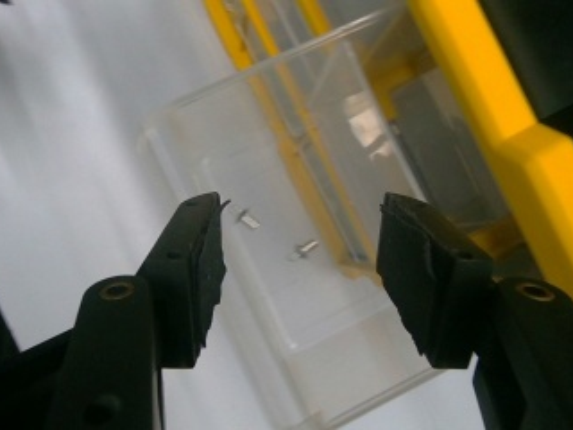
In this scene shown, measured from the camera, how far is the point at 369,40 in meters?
0.155

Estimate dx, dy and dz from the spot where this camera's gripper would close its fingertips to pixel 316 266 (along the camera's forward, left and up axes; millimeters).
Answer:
(315, -28, -49)

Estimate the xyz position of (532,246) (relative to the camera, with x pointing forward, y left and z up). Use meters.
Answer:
(0.131, -0.081, -0.010)

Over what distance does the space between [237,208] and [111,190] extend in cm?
13.2

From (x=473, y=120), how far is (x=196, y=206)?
0.305ft

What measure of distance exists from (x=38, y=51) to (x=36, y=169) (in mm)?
124

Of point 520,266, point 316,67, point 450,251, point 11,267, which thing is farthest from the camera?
point 11,267

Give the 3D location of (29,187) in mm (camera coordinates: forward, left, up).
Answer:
(386, 263, 28)

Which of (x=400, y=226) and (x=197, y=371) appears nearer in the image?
(x=400, y=226)

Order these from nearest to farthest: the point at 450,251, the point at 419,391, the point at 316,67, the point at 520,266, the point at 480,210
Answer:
the point at 450,251 → the point at 316,67 → the point at 520,266 → the point at 480,210 → the point at 419,391

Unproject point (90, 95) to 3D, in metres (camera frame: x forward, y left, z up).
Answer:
(0.399, 0.206, 0.125)

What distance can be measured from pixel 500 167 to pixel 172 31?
0.392m

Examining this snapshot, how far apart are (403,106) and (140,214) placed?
0.287 meters

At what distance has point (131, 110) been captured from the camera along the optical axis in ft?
1.330

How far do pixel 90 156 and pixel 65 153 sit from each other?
2.5cm

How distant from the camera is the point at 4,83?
38.6 cm

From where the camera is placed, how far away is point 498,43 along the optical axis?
0.125 m

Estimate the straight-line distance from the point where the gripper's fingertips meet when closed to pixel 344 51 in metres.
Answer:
0.071

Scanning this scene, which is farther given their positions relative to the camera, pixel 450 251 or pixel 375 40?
pixel 375 40

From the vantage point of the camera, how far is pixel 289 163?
0.411 meters

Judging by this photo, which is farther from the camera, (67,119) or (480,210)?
(67,119)

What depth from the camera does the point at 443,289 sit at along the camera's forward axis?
0.079 m

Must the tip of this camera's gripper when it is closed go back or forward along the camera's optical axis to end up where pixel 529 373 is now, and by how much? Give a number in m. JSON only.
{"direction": "back", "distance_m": 0.055}

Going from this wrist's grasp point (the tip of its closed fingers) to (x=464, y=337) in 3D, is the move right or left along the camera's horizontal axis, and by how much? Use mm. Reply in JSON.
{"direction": "right", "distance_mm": 32}

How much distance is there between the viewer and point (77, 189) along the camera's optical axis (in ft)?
1.290

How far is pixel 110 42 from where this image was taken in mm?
405

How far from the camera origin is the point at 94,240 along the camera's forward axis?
39.3 cm
